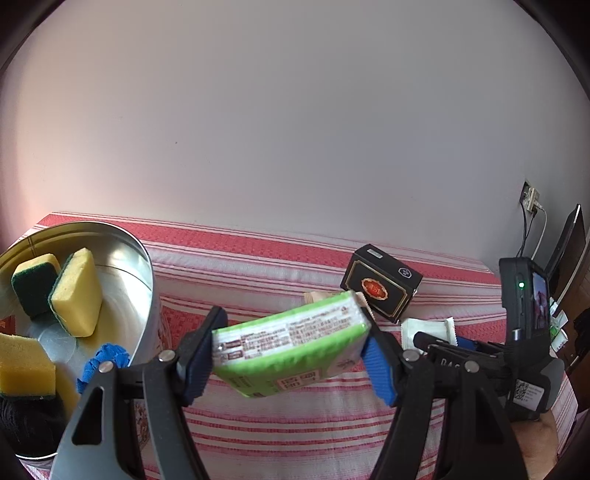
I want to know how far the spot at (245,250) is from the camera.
0.320 m

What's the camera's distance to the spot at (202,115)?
0.274 m

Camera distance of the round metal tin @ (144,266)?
0.178 m

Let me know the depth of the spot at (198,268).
0.265 m

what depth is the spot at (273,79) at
0.256 m

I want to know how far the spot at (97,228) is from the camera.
0.183 m

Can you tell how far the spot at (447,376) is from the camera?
0.061 m

